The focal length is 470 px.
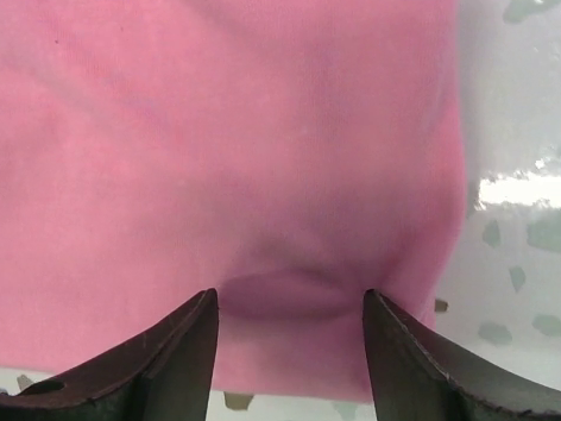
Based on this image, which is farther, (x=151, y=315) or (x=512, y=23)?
(x=151, y=315)

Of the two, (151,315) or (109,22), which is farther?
(151,315)

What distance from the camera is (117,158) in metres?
0.15

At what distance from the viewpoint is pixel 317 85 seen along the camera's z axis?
13.3cm

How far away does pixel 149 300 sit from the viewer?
0.545 ft

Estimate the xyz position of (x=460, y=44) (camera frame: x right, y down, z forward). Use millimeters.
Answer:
(48, -44, 126)

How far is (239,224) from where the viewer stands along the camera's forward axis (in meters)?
0.15

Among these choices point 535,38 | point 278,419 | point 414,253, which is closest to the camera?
point 535,38

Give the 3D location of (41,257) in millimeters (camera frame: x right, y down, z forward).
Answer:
(-87, 17, 170)

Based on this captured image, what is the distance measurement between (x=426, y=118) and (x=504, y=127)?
0.02 meters

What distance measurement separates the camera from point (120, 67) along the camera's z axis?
14.4 centimetres

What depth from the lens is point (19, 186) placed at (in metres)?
0.17

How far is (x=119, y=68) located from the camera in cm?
14.4

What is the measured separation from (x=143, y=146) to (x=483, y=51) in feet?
0.34

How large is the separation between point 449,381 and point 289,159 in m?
0.08

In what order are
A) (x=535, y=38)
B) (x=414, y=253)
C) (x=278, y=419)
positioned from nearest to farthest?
(x=535, y=38) → (x=414, y=253) → (x=278, y=419)

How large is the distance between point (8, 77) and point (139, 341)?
0.344 feet

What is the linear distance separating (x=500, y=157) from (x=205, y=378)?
10.4 cm

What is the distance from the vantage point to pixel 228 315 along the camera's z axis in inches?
6.35

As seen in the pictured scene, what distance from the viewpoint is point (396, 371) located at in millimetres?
100

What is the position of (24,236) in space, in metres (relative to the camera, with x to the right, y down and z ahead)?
(-0.092, 0.009, 0.170)

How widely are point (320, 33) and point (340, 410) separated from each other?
134 mm

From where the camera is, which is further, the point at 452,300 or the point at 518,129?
the point at 452,300
